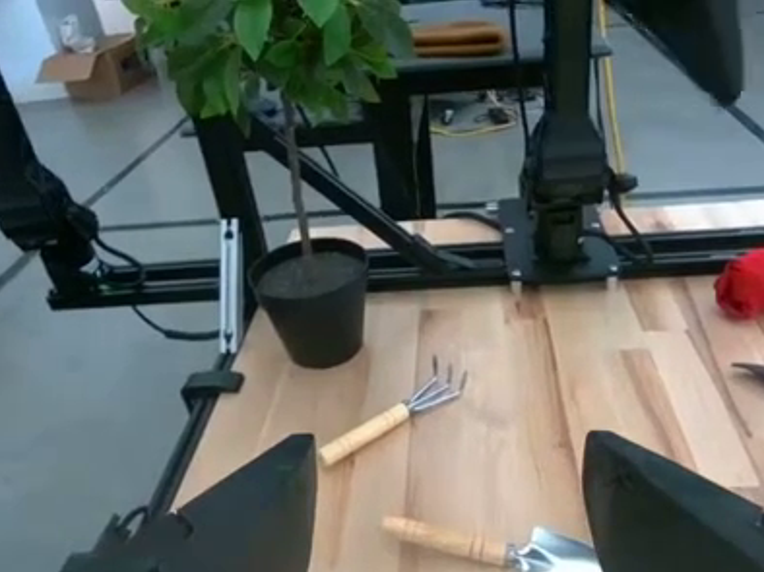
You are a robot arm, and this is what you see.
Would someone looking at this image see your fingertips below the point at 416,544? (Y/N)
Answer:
N
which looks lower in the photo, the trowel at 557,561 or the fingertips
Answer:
the trowel at 557,561
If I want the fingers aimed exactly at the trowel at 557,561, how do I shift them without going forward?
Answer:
4.0 inches right, 9.2 inches down
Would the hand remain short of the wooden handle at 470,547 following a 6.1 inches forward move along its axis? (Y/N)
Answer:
Y
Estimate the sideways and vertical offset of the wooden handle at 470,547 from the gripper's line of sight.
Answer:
1.7 inches right, 9.1 inches down
